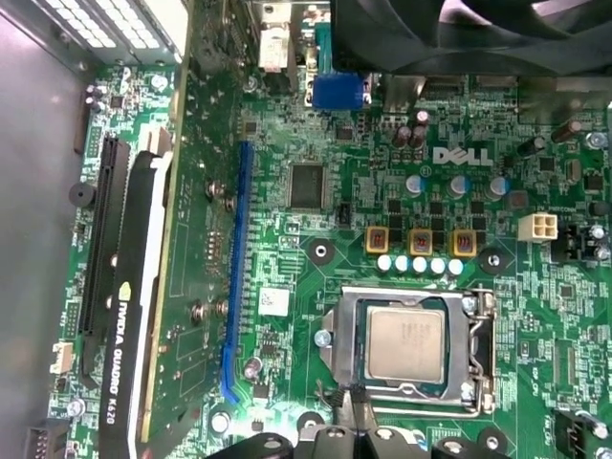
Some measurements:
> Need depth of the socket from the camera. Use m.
Around 0.157 m.
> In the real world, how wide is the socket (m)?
Maybe 0.051 m.
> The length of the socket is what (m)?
That's around 0.074 m.
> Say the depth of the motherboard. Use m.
I'd estimate 0.177 m.
